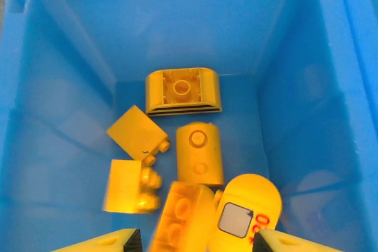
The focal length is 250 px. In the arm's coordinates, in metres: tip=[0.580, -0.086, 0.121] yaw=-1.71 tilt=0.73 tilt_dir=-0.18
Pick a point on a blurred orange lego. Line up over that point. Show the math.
Blurred orange lego: pixel (175, 239)
Spot straight below the gripper: (195, 234)
Error right in the picture ≈ -0.011 m
Error up in the picture ≈ -0.003 m
Picture right, in the arm's axes = (cos(yaw), sin(yaw)) = (cos(-1.71), sin(-1.71)) = (-0.139, -0.990)
Picture up, in the arm's axes = (-sin(yaw), cos(yaw)) = (0.990, -0.139)
Move = error right · picture right + error up · picture up = -0.011 · (-0.139, -0.990) + (-0.003) · (0.990, -0.139) = (-0.001, 0.011) m
Goal = tip + move = (0.580, -0.086) + (-0.001, 0.011) = (0.579, -0.075) m
Distance to move = √((-0.001)² + 0.011²) = 0.011 m
Already lined up (within 0.02 m)? 0.011 < 0.02, so yes
